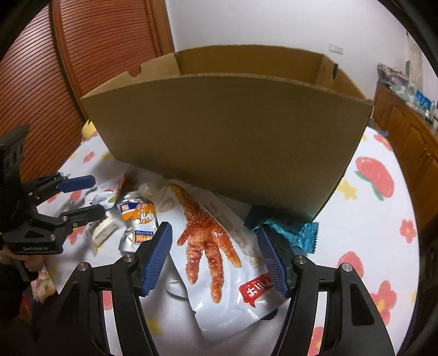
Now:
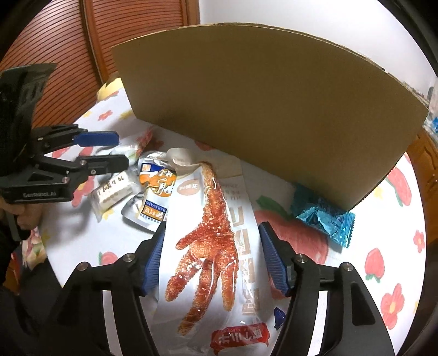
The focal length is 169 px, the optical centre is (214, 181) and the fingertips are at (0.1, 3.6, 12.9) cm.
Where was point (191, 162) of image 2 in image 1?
[160, 189]
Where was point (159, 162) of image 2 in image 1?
[134, 200]
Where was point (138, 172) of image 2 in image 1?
[120, 213]
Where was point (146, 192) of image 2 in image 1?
[132, 224]
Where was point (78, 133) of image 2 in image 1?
[61, 181]
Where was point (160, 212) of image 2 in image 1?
[149, 235]
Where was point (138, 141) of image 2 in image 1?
[117, 184]
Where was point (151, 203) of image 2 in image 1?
[139, 231]
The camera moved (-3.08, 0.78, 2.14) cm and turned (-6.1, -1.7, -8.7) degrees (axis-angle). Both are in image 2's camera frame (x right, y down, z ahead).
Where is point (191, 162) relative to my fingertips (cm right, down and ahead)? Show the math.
Match in image 1: (160, 189)
Lens distortion: too large to triangulate
Depth by eye ≈ 14.7 cm
Right of the camera = (x − centre x) × depth / focal length = (191 − 214) × 14.7 / 169 = -2.0 cm
Down from the camera = (y − centre y) × depth / focal length = (162 − 181) × 14.7 / 169 = -1.7 cm
From the fingertips = (right, down, depth) − fingertips = (-2.0, -1.7, 14.7) − (0.1, 3.6, 12.9) = (-2.1, -5.3, 1.8) cm
Between the fingers? no
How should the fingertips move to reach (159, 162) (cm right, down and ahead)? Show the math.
Match in image 1: (134, 200)
Lens distortion: too large to triangulate
Depth by eye ≈ 15.2 cm
Right of the camera ≈ -5.1 cm
Down from the camera ≈ -1.8 cm
From the fingertips = (right, down, depth) − fingertips = (-5.1, -1.8, 15.2) − (0.1, 3.6, 12.9) = (-5.2, -5.4, 2.3) cm
Between the fingers? no
